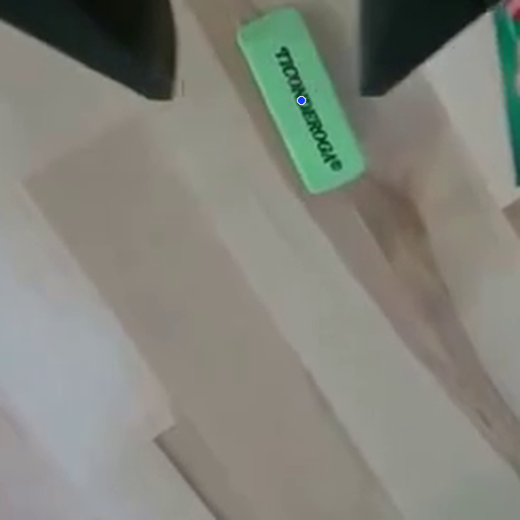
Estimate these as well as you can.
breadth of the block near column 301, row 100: 22 millimetres
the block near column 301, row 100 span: 61 millimetres
